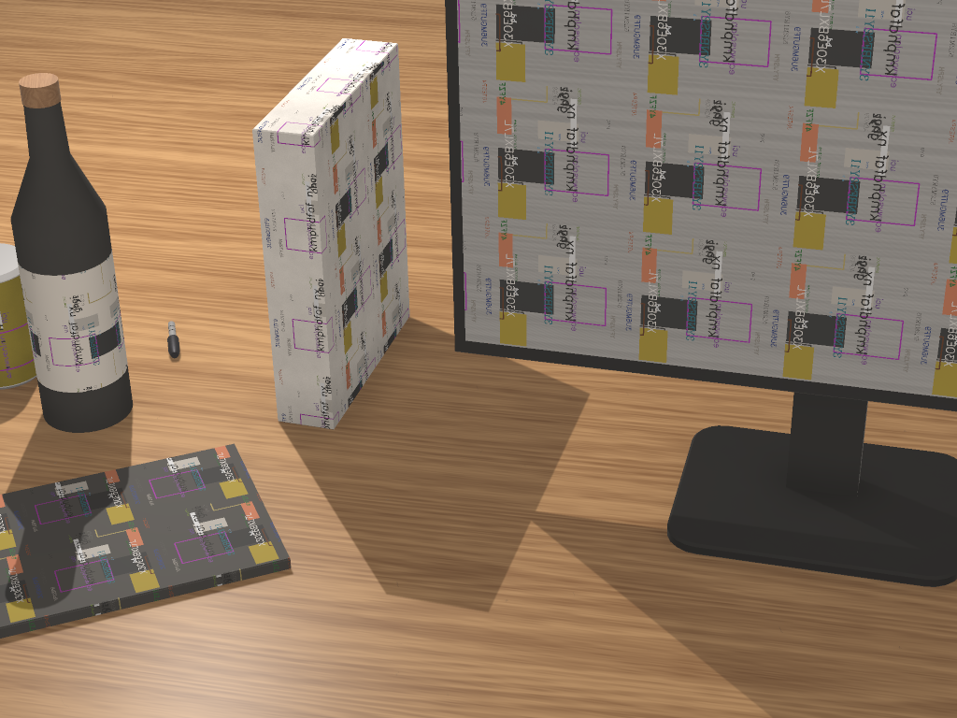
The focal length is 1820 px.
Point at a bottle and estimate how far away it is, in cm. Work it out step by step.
Position in the image: (67, 276)
Edges: (35, 74), (94, 430)
Apparent size = sqrt((94 - 35)^2 + (430 - 74)^2) = 361 px
Actual size ≈ 30.6 cm
Distance from the camera = focal length * actual size / apparent size = 1820 * 30.6 / 361 = 154.3 cm
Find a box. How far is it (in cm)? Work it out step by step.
Position in the image: (334, 229)
Edges: (324, 58), (339, 419)
Apparent size = sqrt((339 - 324)^2 + (419 - 58)^2) = 361 px
Actual size ≈ 30.2 cm
Distance from the camera = focal length * actual size / apparent size = 1820 * 30.2 / 361 = 152.3 cm
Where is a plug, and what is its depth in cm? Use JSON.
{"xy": [173, 340], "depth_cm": 164.1}
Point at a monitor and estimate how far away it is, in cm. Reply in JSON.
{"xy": [729, 243], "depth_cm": 132.3}
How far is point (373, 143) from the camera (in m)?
1.527
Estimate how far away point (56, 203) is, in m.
1.434
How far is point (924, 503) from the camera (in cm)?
140.7
